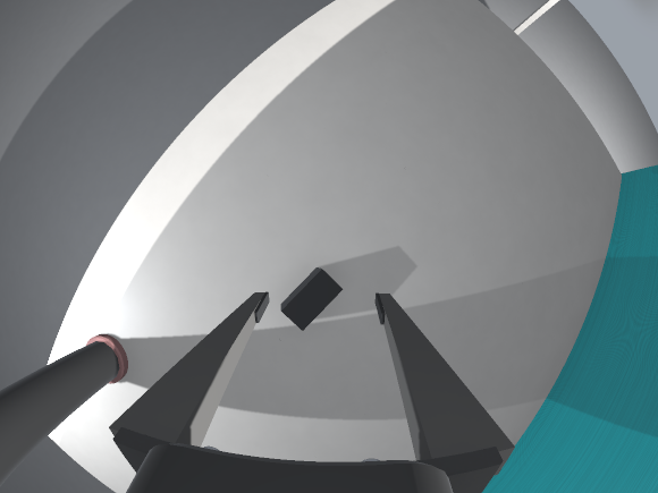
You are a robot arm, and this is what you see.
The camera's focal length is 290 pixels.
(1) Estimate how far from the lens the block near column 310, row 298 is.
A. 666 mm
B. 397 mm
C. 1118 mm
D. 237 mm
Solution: B.
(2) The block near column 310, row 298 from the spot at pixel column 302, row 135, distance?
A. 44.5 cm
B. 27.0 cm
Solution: B.
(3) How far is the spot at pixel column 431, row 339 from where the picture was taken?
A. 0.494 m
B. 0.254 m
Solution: A.
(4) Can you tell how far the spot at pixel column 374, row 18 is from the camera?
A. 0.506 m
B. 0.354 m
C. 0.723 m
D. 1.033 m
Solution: A.
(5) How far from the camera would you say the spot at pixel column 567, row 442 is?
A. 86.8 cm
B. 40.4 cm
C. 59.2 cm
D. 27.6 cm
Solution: B.
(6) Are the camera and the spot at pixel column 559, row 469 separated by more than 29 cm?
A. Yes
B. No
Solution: A.
